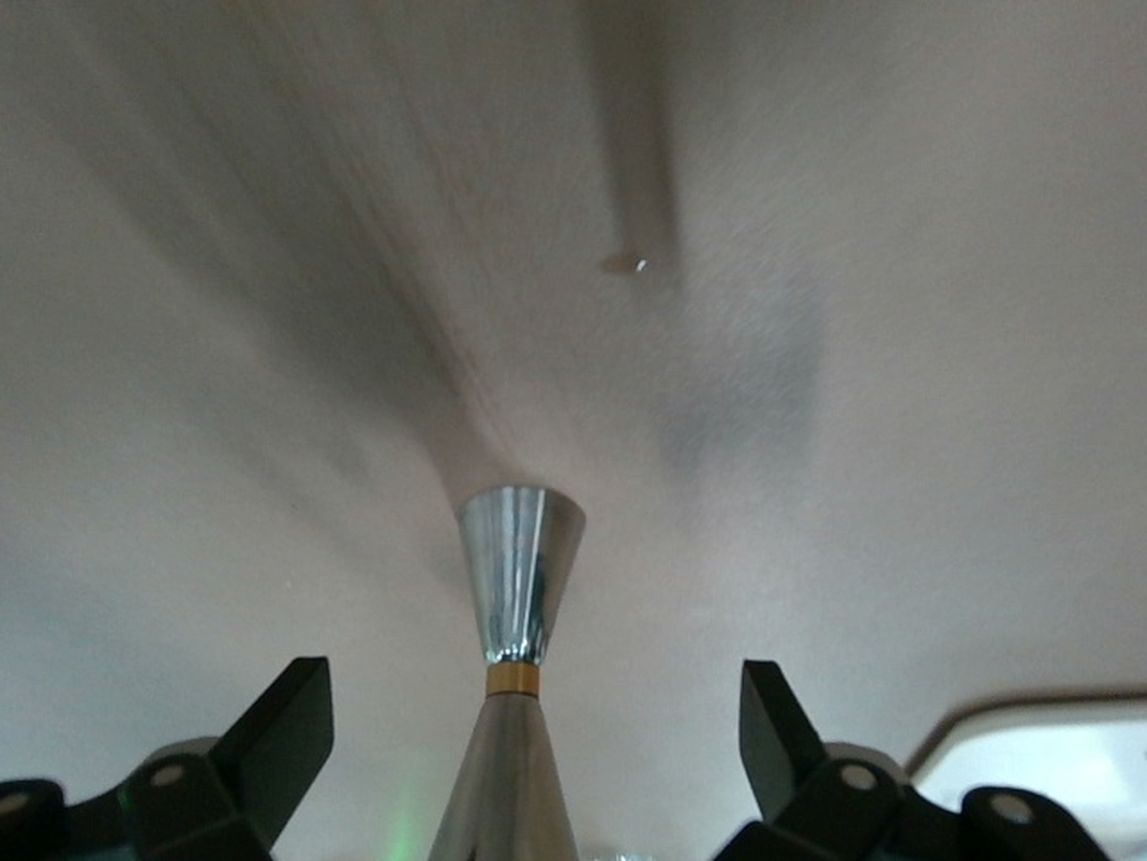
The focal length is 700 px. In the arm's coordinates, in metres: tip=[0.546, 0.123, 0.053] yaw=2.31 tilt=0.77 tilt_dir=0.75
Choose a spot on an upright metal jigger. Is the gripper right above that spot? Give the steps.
Upright metal jigger: pixel (517, 592)
Going straight down, the gripper lands at: (535, 701)
Gap right in the image: about -0.007 m
Gap up in the image: about -0.010 m, after correcting for the viewing angle (in raw pixels, the point is above the landing spot)
Image right, in the arm's axes = (cos(yaw), sin(yaw)) = (cos(2.31), sin(2.31)) = (-0.674, 0.739)
Image up, in the arm's axes = (-sin(yaw), cos(yaw)) = (-0.739, -0.674)
Move = gap right * image right + gap up * image up = -0.007 * (-0.674, 0.739) + (-0.010) * (-0.739, -0.674) = (0.012, 0.002) m
Goal = tip + move = (0.546, 0.123) + (0.012, 0.002) = (0.558, 0.125) m
Distance to move = sqrt(0.012^2 + 0.002^2) = 0.012 m
Lined up (within 0.02 m)? 0.012 < 0.02, so yes
